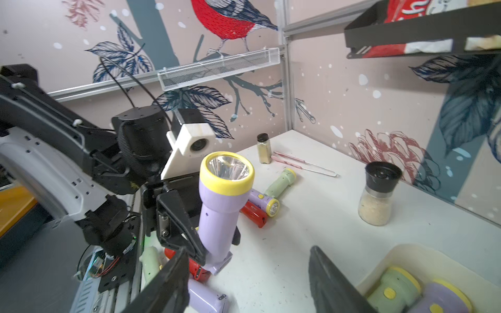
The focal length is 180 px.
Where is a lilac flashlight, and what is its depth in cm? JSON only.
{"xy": [227, 171], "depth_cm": 15.2}
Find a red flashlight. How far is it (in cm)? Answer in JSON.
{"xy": [251, 211], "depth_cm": 45.7}
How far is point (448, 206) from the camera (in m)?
0.410
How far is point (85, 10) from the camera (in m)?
0.502
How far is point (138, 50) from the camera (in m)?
0.584
